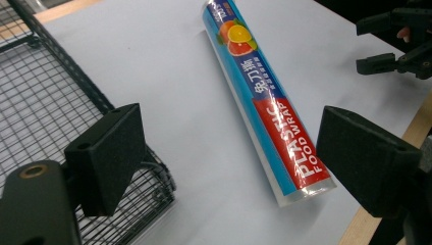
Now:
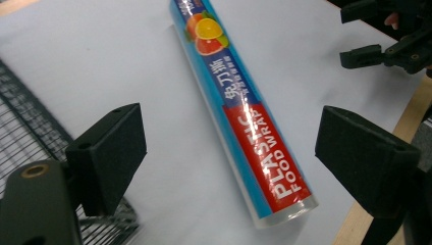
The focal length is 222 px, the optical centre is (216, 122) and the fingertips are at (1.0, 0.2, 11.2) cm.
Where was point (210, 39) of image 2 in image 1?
[241, 42]
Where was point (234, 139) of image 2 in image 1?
[262, 126]
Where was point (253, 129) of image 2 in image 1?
[279, 118]
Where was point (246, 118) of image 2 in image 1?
[273, 109]
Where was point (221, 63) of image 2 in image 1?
[251, 63]
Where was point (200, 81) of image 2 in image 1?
[230, 78]
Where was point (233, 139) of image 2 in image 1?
[261, 126]
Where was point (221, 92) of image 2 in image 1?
[251, 87]
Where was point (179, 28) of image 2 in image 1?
[212, 33]
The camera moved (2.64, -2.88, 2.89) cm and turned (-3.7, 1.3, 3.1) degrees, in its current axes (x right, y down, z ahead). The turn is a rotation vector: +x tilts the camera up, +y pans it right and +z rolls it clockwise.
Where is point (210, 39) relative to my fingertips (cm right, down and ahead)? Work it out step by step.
Same point in image 1: (241, 42)
Lens distortion: small
With the camera's turn undone = (241, 42) rotated by (3.7, -1.3, -3.1) degrees = (232, 24)
Shift in x = 232 - 210 = 22 px
Pixels from centre = 232 - 216 = 16 px
Depth = (focal length · move right - pixels from centre · move ahead) / shift = (222 · 2.64 - 16 · 2.89) / 22 = (586.08 - 46.24) / 22 = 539.84 / 22 = 24.5 cm
Right of the camera = (x - centre x) · depth / focal length = (210 - 216) · 24.5 / 222 = -0.7 cm
Down from the camera = (y - centre y) · depth / focal length = (39 - 122) · 24.5 / 222 = -9.2 cm
Offset = (right, down, depth) - fingertips = (-0.7, -9.2, 24.5) - (1.0, 0.2, 11.2) = (-1.7, -9.4, 13.3) cm
If I closed now, would that point be between the fingertips? no
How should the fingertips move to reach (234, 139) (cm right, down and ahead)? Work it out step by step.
Same point in image 1: (262, 126)
Lens distortion: small
With the camera's turn undone = (262, 126) rotated by (3.7, -1.3, -3.1) degrees = (257, 109)
Shift in y = 109 - 139 = -30 px
Pixels from centre = 109 - 122 = -13 px
Depth = (focal length · move down - pixels from centre · move ahead) / shift = (222 · (-2.88) - (-13) · 2.89) / (-30) = (-639.36 - (-37.57)) / (-30) = -601.79 / (-30) = 20.1 cm
Right of the camera = (x - centre x) · depth / focal length = (234 - 216) · 20.1 / 222 = 1.6 cm
Down from the camera = (y - centre y) · depth / focal length = (139 - 122) · 20.1 / 222 = 1.5 cm
Offset = (right, down, depth) - fingertips = (1.6, 1.5, 20.1) - (1.0, 0.2, 11.2) = (0.6, 1.3, 8.9) cm
If I closed now, would that point be between the fingertips? no
